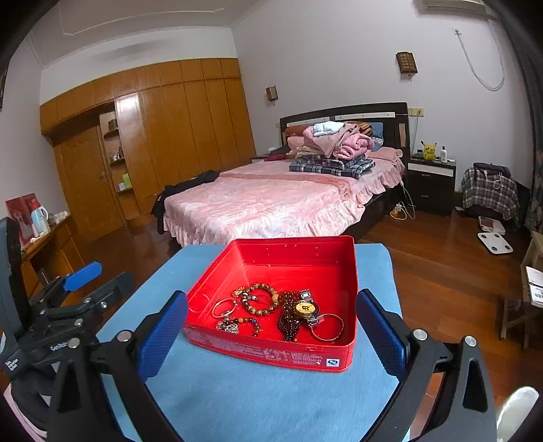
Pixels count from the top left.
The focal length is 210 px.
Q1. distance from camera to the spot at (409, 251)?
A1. I'd say 1.13 m.

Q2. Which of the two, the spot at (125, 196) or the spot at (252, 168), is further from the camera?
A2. The spot at (125, 196), by depth.

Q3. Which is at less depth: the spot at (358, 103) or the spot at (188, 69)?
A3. The spot at (358, 103).

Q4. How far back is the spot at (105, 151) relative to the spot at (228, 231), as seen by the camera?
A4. Just about 1.47 m.

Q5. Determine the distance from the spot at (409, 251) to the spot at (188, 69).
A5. Estimated: 3.83 m.

